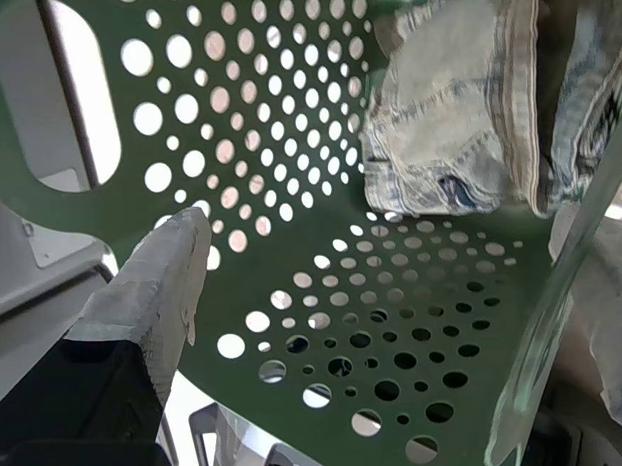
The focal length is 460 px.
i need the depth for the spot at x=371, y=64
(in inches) 17.2 in
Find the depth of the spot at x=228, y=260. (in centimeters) 35.7 cm
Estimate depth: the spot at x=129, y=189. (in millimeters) 295 mm
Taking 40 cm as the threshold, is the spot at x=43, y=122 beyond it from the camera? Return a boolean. true
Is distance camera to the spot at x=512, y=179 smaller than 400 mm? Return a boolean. true
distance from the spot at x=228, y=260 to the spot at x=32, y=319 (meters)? 0.739 m
